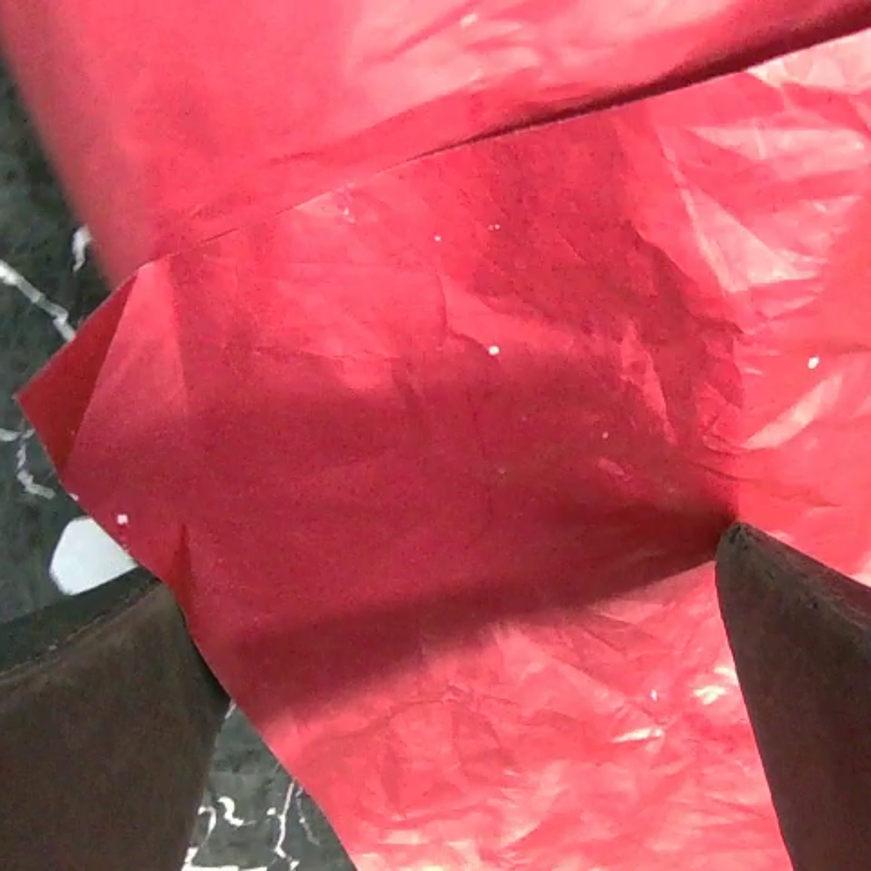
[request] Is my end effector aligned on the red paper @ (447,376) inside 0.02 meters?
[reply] no
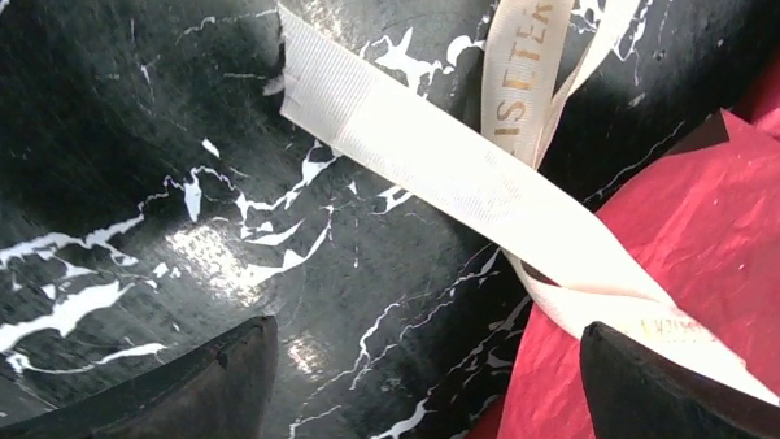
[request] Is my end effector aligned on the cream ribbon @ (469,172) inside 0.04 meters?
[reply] yes
